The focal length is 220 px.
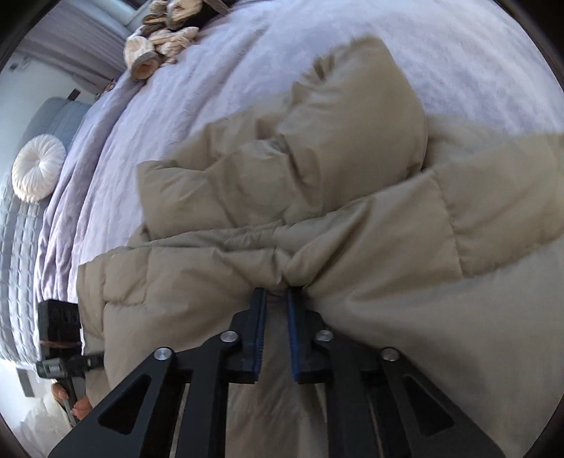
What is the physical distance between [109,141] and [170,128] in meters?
0.404

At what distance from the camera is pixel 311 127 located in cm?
12.2

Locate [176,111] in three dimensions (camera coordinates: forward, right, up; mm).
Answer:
(255, -148, 189)

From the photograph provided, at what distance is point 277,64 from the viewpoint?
18.7cm

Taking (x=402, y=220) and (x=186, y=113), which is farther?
(x=186, y=113)

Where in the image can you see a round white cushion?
(36, 173)

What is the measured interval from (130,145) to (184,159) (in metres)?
0.268

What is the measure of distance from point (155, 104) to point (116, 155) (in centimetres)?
15.3

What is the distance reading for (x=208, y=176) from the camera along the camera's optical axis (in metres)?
0.156

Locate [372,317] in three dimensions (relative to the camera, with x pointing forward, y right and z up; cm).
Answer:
(9.9, 4.9, -4.0)

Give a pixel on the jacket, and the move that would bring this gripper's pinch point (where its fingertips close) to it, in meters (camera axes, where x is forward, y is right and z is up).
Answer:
(352, 229), offset (-0.021, 0.038, 0.042)

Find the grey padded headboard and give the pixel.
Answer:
(17, 254)

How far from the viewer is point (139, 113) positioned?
366 millimetres

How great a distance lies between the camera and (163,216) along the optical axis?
15.6 centimetres

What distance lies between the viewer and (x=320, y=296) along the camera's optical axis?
0.113 metres

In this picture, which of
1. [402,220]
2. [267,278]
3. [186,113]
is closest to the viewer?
[402,220]

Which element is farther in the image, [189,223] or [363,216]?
[189,223]

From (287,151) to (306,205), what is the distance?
39mm

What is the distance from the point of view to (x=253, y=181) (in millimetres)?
143

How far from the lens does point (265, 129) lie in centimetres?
15.8
